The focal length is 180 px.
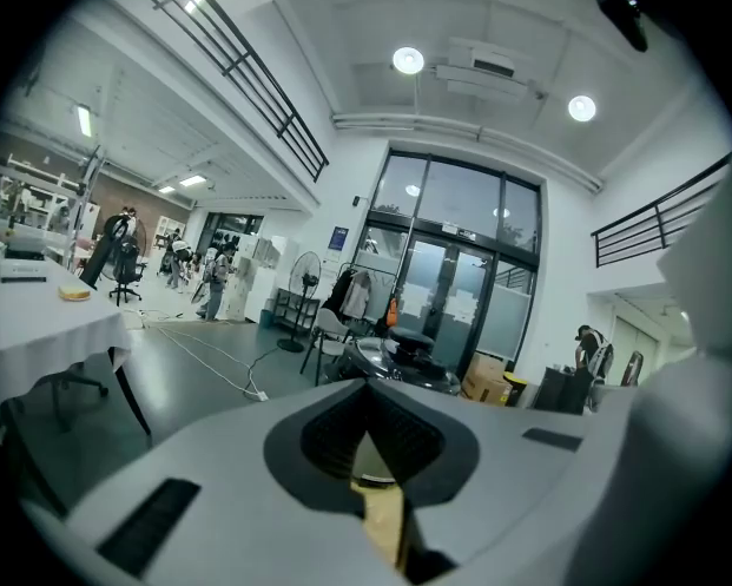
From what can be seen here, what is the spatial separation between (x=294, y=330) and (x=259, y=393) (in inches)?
53.28

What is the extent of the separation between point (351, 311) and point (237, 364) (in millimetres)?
1797

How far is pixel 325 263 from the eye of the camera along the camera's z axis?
3.245 metres

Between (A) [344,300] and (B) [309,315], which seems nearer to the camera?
(A) [344,300]

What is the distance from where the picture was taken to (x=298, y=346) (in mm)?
2557

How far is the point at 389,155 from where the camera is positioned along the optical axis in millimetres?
3536

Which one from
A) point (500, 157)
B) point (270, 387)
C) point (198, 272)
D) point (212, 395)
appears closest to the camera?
point (212, 395)

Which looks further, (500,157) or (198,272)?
(198,272)

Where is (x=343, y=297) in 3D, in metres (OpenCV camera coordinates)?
(-0.357, 0.076, 2.818)

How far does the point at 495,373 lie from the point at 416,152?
4697 millimetres

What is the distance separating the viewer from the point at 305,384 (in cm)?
167.2

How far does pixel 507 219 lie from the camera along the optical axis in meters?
2.917

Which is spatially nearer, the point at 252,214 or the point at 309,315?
the point at 309,315

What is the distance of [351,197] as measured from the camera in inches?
128.91

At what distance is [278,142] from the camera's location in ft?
6.414

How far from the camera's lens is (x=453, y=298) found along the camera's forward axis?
9.953 feet

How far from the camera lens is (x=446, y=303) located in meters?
3.055

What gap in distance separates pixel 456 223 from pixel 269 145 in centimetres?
341.3

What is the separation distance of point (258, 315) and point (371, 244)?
251.4cm

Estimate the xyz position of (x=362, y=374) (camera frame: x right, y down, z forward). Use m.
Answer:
(-0.006, 0.133, 0.276)

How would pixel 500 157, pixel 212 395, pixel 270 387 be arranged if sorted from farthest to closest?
pixel 500 157 > pixel 270 387 > pixel 212 395

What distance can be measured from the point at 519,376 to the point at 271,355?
3933mm

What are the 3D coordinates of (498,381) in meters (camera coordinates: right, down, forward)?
(1.886, 1.262, 2.052)
